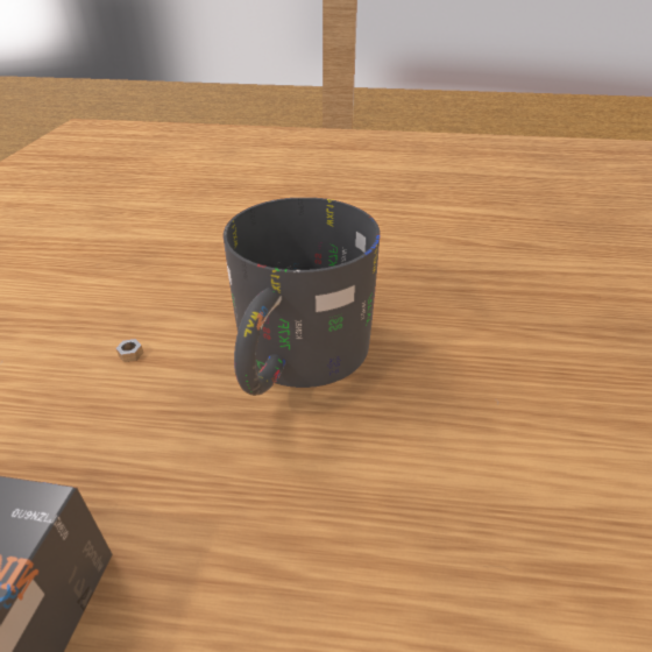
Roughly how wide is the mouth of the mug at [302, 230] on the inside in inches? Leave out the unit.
3.1
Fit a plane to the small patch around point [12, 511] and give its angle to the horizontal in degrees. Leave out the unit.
0
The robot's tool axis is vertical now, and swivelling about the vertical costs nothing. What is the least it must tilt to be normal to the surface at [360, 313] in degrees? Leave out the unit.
89
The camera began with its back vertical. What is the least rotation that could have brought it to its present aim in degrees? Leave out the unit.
39
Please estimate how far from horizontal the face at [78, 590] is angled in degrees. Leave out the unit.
90
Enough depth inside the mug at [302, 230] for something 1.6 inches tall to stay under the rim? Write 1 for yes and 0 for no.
1
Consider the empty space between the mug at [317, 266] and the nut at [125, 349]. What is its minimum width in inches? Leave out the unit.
2.3
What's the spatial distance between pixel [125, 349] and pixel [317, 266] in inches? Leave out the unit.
5.1
